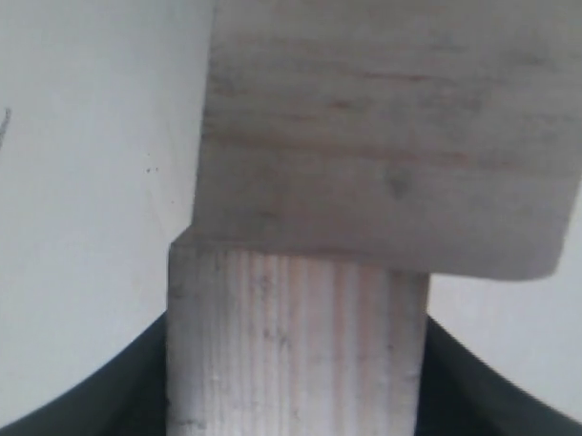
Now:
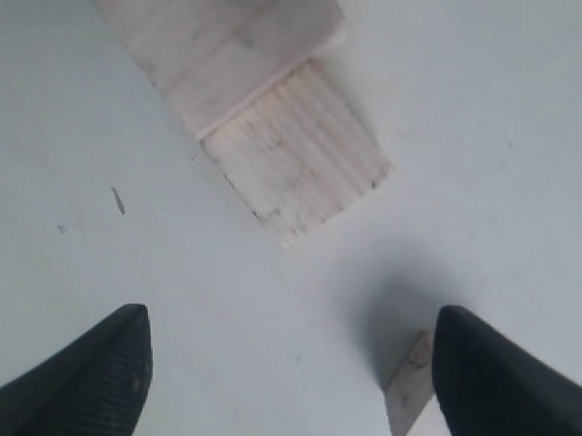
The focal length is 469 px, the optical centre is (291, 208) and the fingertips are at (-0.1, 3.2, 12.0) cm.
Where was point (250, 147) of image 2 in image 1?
[237, 306]
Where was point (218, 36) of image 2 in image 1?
[369, 138]
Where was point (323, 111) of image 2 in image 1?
[382, 346]
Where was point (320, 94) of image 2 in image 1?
[395, 321]
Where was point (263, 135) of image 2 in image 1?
[271, 309]
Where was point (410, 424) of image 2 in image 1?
out of view
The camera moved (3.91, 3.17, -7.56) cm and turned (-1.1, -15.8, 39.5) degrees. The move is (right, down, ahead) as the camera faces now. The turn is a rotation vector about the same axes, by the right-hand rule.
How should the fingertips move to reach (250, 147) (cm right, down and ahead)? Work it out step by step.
Match in image 1: (237, 306)
Lens distortion: small
Without the rotation = (237, 306) rotated by (1.1, 15.8, -39.5) degrees = (431, 268)
Disparity in x = 431 − 250 = 181 px
Pixels from centre = 431 − 291 = 140 px
Depth = (focal length × move right − pixels from centre × move ahead) / disparity = (469 × 3.91 − 140 × (-7.56)) / 181 = (1833.79 − (-1058.4)) / 181 = 2892.19 / 181 = 16.0 cm
Right of the camera = (x − centre x) × depth / focal length = (250 − 291) × 16.0 / 469 = -1.4 cm
Down from the camera = (y − centre y) × depth / focal length = (147 − 208) × 16.0 / 469 = -2.1 cm
Offset = (right, down, depth) − fingertips = (-1.4, -2.1, 16.0) − (-0.1, 3.2, 12.0) = (-1.3, -5.3, 4.0) cm
Is that point where the fingertips would close? no
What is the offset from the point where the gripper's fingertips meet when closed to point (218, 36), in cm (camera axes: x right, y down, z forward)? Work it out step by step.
Match in image 1: (369, 138)
Lens distortion: small
Without the rotation = (369, 138) rotated by (1.1, 15.8, -39.5) degrees = (429, 43)
Disparity in x = 429 − 218 = 211 px
Pixels from centre = 429 − 291 = 138 px
Depth = (focal length × move right − pixels from centre × move ahead) / disparity = (469 × 3.91 − 138 × (-7.56)) / 211 = (1833.79 − (-1043.28)) / 211 = 2877.07 / 211 = 13.6 cm
Right of the camera = (x − centre x) × depth / focal length = (218 − 291) × 13.6 / 469 = -2.1 cm
Down from the camera = (y − centre y) × depth / focal length = (36 − 208) × 13.6 / 469 = -5.0 cm
Offset = (right, down, depth) − fingertips = (-2.1, -5.0, 13.6) − (-0.1, 3.2, 12.0) = (-2.0, -8.2, 1.6) cm
Is that point where the fingertips would close? no
